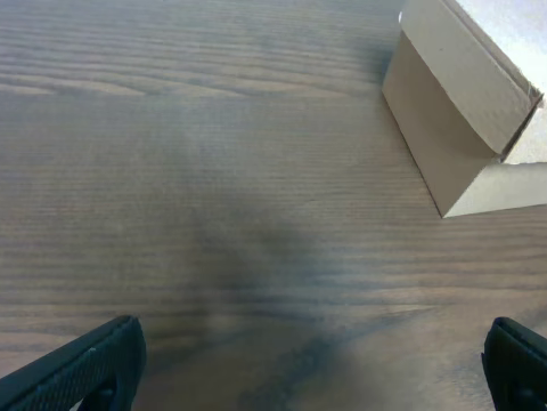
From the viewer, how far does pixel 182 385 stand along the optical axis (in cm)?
18.0

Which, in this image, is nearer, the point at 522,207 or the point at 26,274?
the point at 26,274

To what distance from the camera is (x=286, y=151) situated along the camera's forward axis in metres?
0.267

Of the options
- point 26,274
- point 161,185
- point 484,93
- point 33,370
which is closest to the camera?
point 33,370

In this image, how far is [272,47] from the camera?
33.7 centimetres

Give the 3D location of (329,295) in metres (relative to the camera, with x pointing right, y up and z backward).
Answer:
(0.032, -0.051, -0.208)

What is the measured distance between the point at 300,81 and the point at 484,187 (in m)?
0.171

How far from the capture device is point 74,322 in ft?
0.637

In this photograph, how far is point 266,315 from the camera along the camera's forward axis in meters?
0.201

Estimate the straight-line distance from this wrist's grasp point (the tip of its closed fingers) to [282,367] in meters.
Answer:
0.103

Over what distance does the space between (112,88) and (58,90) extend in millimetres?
36

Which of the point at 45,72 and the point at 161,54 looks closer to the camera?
the point at 45,72

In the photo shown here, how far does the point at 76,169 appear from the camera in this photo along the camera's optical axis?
0.246 m

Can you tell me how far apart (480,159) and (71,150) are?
0.837ft

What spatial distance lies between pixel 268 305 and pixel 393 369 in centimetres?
7.4

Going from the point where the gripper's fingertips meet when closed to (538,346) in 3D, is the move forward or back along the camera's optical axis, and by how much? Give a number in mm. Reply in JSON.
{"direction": "back", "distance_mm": 27}

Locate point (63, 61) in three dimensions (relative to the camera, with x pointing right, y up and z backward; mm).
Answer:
(-162, 112, -303)

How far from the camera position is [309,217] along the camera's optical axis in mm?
237

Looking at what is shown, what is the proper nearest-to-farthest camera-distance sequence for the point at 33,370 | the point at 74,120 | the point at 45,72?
1. the point at 33,370
2. the point at 74,120
3. the point at 45,72

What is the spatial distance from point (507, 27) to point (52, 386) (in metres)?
0.242

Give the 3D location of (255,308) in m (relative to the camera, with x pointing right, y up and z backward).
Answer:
(-0.009, -0.056, -0.202)

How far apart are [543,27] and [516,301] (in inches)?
6.31

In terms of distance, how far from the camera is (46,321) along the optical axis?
0.635 feet

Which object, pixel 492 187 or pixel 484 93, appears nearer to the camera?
pixel 484 93

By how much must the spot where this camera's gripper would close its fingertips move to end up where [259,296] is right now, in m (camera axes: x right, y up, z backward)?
(-0.016, -0.016, -0.111)

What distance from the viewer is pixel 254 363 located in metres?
0.187

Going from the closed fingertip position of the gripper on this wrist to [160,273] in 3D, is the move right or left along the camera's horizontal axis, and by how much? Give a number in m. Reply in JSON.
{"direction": "left", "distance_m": 0.071}
